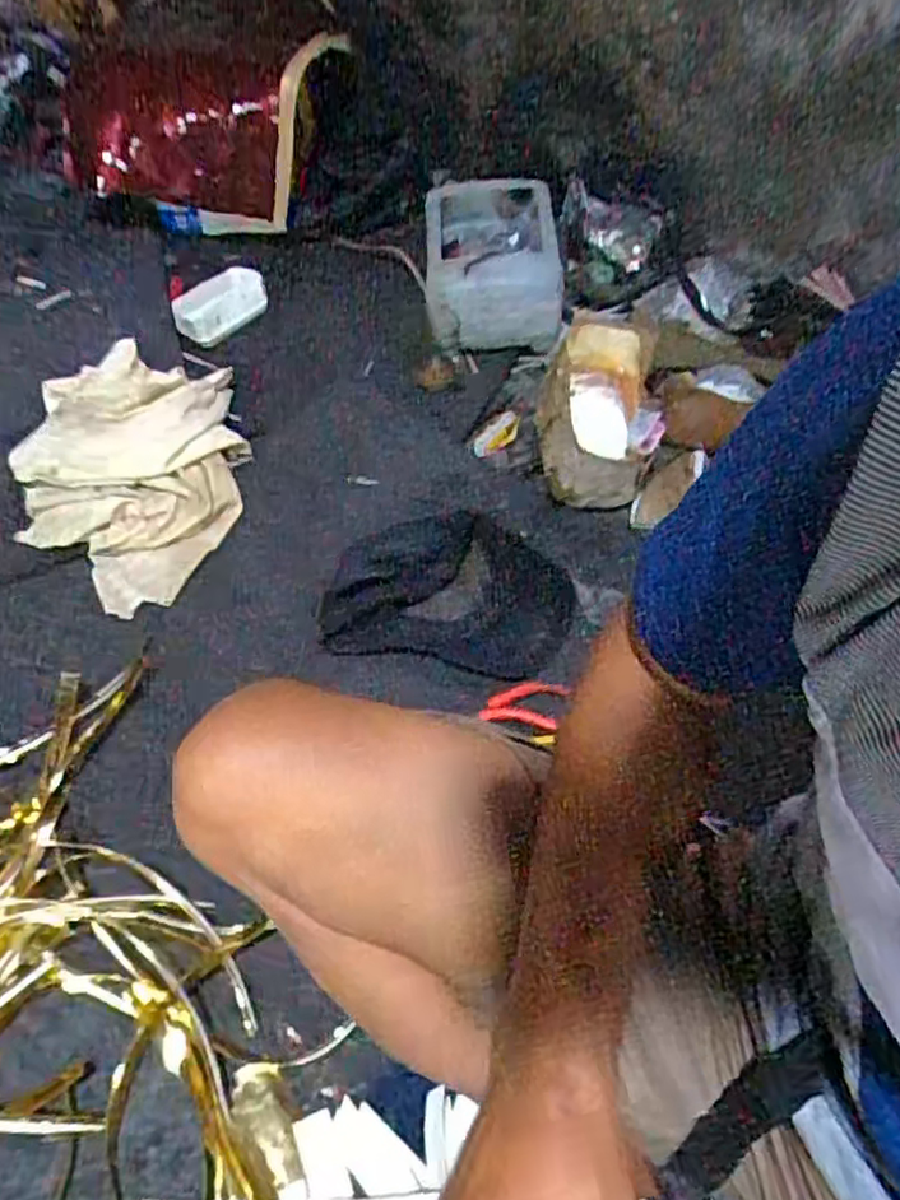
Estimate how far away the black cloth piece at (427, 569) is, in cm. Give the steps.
Edges: (335, 572), (575, 612)
Real size ≈ 27.1 cm
Size in the image = √((575 − 335)² + (612 − 572)²) = 243 px
Focal length ≈ 840 px
Depth = focal length × real size ÷ size in the image = 840 × 27.1 ÷ 243 = 93.7 cm
